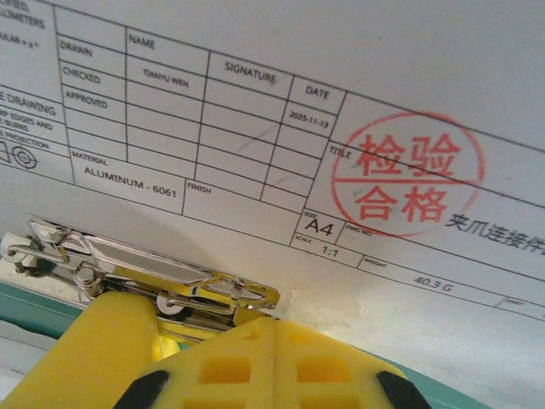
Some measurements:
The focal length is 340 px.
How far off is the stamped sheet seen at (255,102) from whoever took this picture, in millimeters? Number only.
56

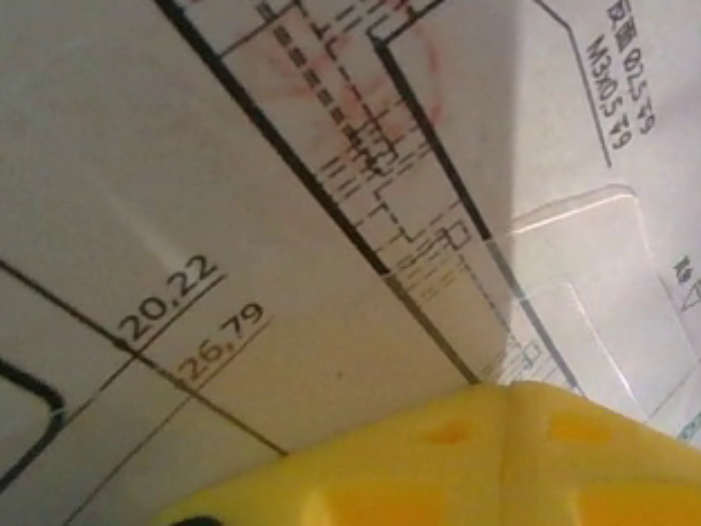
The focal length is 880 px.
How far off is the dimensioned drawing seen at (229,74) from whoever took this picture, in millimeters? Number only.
55

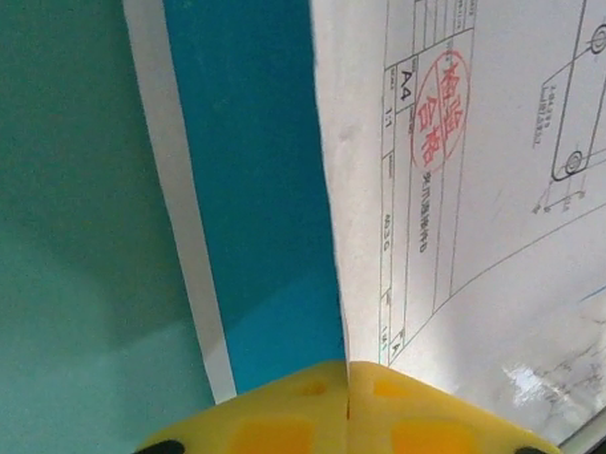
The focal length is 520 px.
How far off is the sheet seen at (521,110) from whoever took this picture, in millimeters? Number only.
128

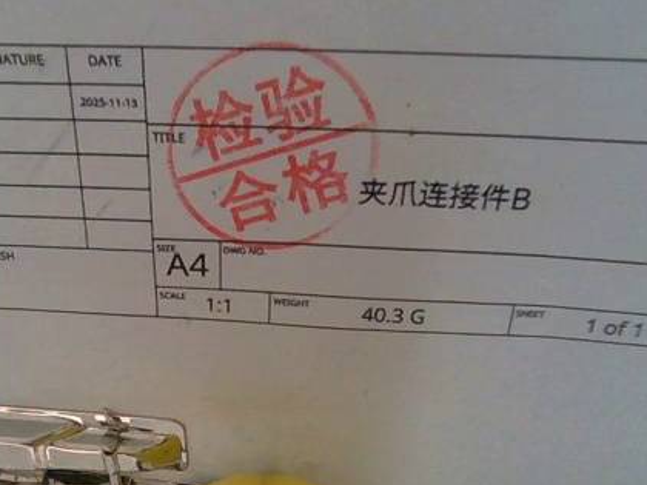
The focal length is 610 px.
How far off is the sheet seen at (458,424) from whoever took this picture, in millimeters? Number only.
88

